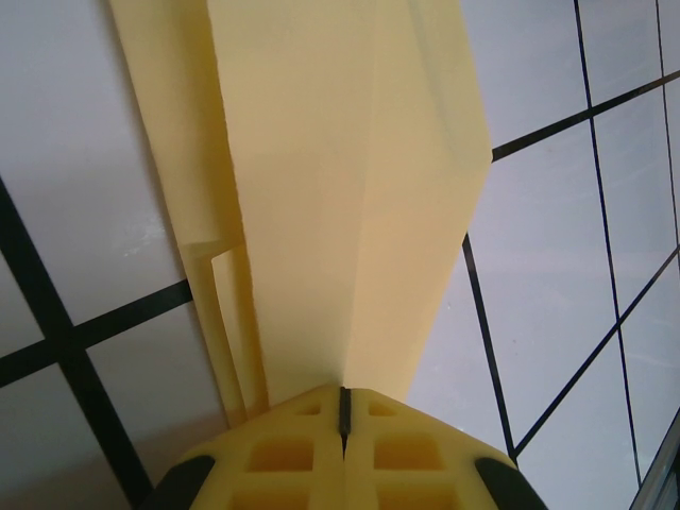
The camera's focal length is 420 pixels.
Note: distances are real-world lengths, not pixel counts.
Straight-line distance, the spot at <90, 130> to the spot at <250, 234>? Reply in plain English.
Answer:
Roughly 1.2 in.
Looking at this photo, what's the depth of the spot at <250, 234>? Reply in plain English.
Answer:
3.1 in from the camera.
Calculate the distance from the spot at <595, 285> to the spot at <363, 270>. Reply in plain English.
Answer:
Approximately 5.4 in.
